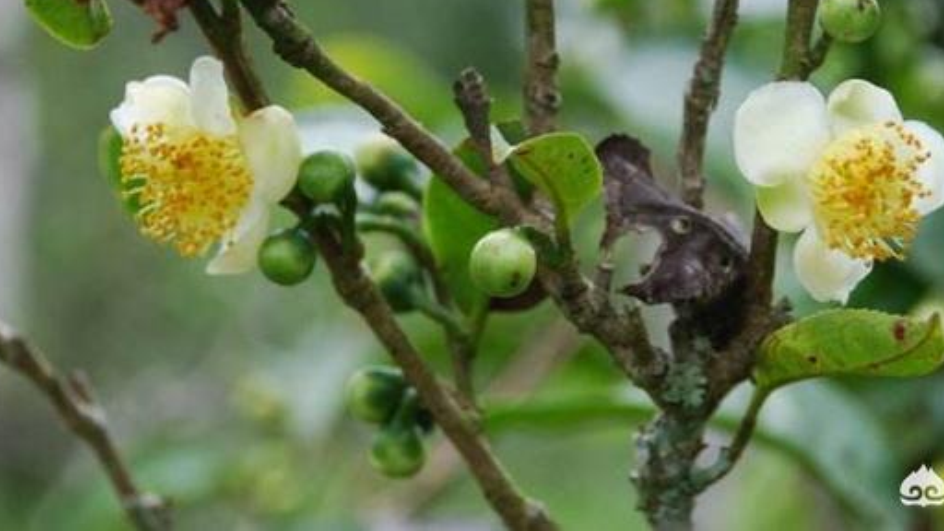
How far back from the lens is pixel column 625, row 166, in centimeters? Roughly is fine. 40
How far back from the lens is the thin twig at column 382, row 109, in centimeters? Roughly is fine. 37
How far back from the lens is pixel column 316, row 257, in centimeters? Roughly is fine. 40
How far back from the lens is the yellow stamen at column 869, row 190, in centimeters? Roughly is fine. 41
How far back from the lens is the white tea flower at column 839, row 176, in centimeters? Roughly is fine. 41
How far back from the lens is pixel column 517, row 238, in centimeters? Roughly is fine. 38
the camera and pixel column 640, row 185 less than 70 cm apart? Yes.
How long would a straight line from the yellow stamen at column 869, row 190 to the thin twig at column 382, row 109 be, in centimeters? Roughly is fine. 8
